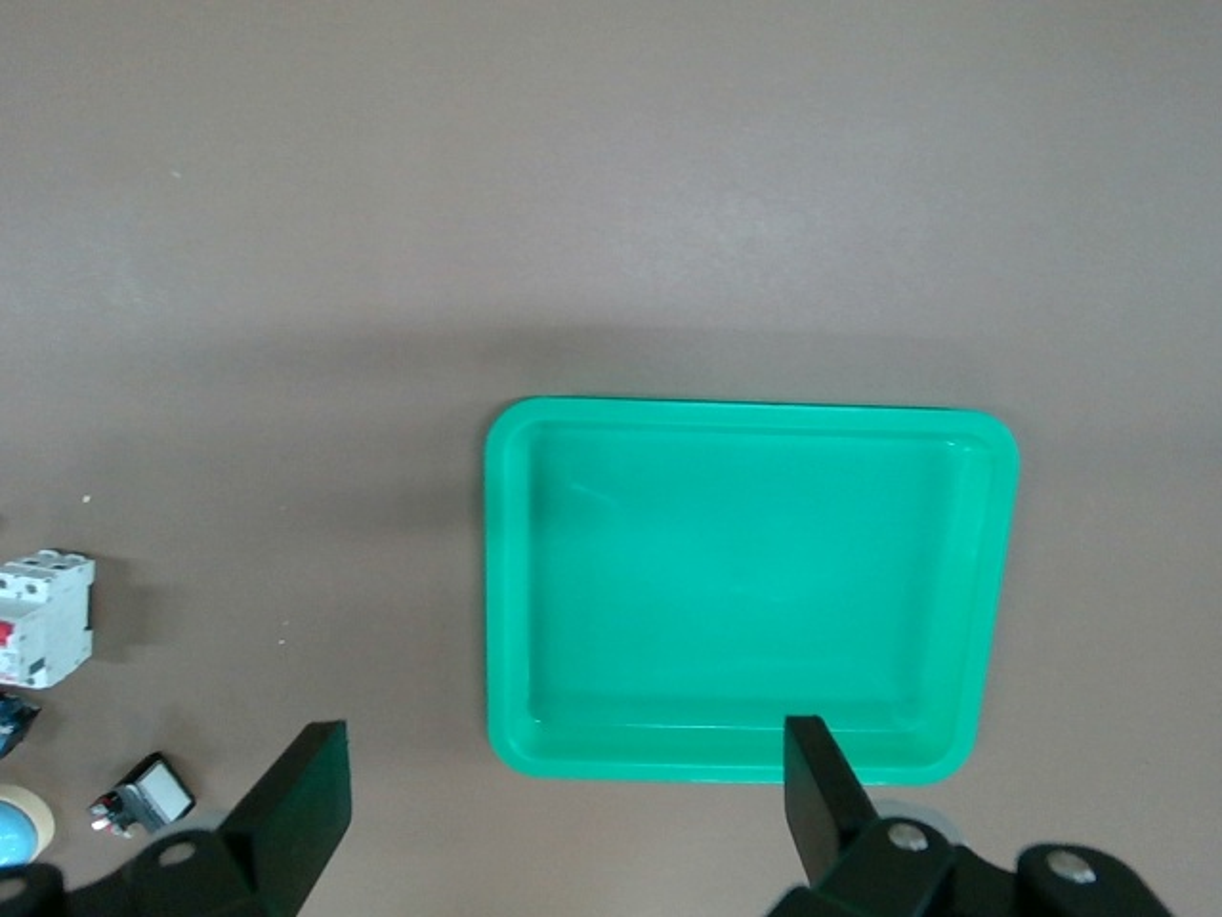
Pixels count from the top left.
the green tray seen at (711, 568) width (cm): 33.4
